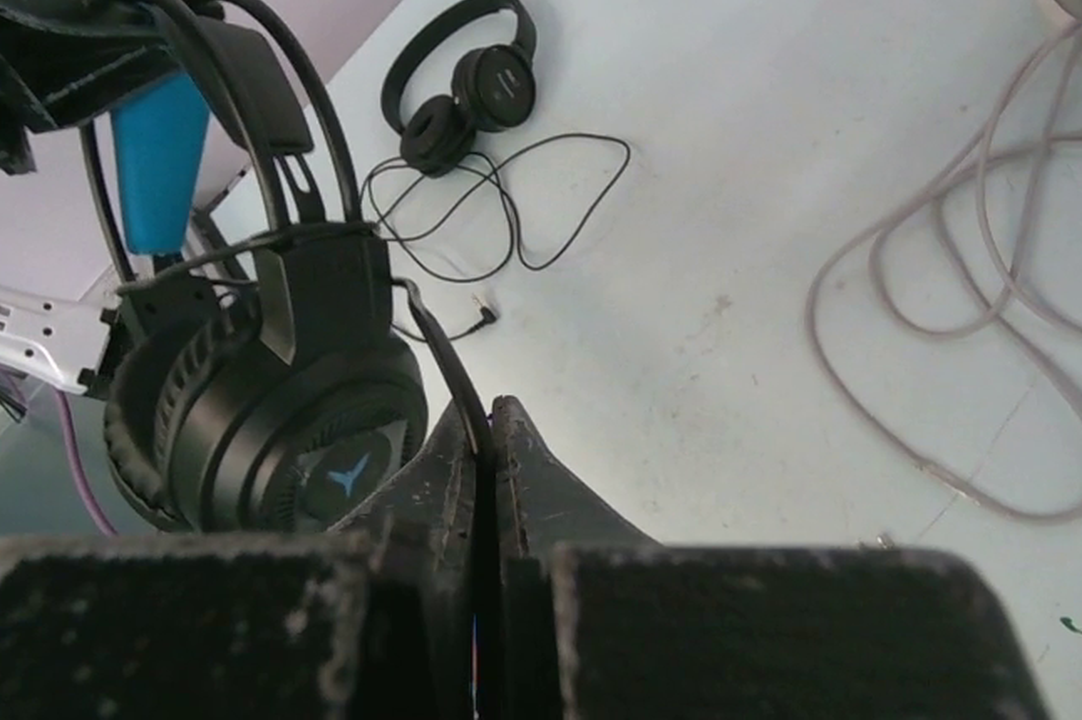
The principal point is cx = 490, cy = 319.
How is the small black headphones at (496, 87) positioned relative to the camera? Give its x, y, z in millimetres, where the axes are x right, y down, z forward.
Answer: [5, -187, 581]
Assuming the axes x right, y down, z forward, what is the location of the ear cup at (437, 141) in millimetres relative to the camera?
Answer: [-43, -146, 594]
